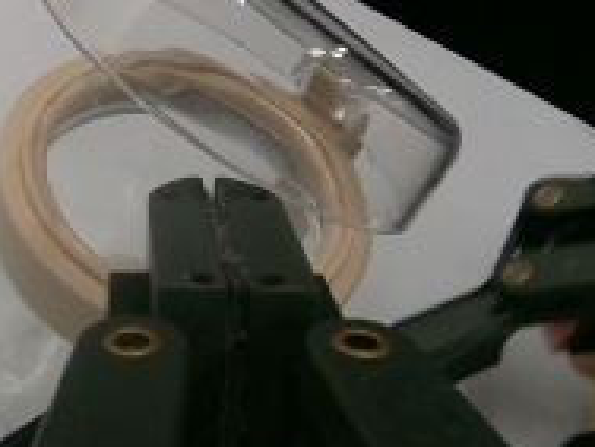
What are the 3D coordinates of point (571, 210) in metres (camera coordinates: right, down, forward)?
(0.060, -0.003, 0.170)

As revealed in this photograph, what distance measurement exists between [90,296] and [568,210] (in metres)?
0.111

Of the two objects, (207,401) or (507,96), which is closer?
(207,401)

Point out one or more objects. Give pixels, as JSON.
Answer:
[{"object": "clear hinged lid", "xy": [251, 49]}]

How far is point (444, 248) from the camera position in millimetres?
303

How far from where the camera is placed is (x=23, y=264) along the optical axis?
0.121 meters

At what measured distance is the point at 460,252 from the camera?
1.002 feet

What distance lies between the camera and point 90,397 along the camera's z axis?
6.5cm

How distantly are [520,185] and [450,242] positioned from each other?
0.064m

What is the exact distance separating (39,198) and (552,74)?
83.1 centimetres

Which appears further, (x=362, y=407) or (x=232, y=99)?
(x=232, y=99)

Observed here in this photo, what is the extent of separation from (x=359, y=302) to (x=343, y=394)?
199mm

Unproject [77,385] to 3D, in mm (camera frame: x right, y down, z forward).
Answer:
(-22, 16, 66)

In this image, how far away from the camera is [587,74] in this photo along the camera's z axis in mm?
870

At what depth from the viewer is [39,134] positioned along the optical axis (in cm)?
13.4

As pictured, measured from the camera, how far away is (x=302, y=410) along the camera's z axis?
0.271 ft

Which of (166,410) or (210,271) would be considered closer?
(166,410)

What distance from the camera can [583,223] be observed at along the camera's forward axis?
0.569 feet
